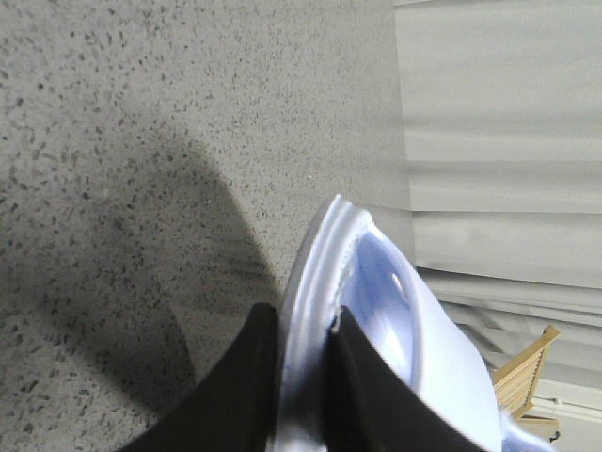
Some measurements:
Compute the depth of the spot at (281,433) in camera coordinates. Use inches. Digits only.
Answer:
3.6
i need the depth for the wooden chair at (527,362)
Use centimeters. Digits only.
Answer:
94.0
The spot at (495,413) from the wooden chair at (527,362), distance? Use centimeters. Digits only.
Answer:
89.6
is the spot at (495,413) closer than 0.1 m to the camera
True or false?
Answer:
False.
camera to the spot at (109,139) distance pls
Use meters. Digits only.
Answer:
0.158
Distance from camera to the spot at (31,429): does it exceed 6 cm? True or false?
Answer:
True.
